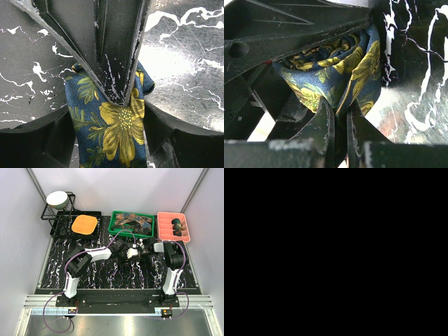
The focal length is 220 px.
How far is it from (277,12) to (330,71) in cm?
5.0

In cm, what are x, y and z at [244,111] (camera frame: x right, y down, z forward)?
(-6.8, 2.0, 16.7)

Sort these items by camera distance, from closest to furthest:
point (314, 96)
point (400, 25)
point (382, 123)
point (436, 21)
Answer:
1. point (436, 21)
2. point (400, 25)
3. point (314, 96)
4. point (382, 123)

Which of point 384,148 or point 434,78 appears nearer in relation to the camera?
point 384,148

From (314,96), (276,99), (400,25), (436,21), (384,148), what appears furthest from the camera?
(276,99)

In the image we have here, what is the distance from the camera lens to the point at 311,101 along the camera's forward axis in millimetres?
145

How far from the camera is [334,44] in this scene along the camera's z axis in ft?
0.47

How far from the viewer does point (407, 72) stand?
13.0cm

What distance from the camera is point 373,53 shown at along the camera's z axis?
0.13m

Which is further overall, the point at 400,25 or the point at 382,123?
the point at 382,123

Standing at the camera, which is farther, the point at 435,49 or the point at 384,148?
the point at 435,49

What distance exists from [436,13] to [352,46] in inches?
2.45

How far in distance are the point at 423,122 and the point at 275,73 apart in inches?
4.54

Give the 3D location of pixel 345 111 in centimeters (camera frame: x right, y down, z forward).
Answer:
(0.5, 1.5, 12.3)

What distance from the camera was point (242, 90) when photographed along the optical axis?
147 millimetres

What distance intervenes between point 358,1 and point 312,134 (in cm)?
10.7

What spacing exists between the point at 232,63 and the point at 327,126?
5.5 centimetres

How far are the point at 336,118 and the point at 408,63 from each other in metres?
0.05

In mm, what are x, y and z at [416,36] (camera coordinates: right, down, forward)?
(39, -23, 104)

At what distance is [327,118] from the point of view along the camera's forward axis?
10.5 centimetres

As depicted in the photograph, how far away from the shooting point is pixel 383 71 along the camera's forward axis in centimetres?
16.6

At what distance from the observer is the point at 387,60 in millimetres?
149

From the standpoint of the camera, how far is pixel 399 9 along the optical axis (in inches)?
4.24
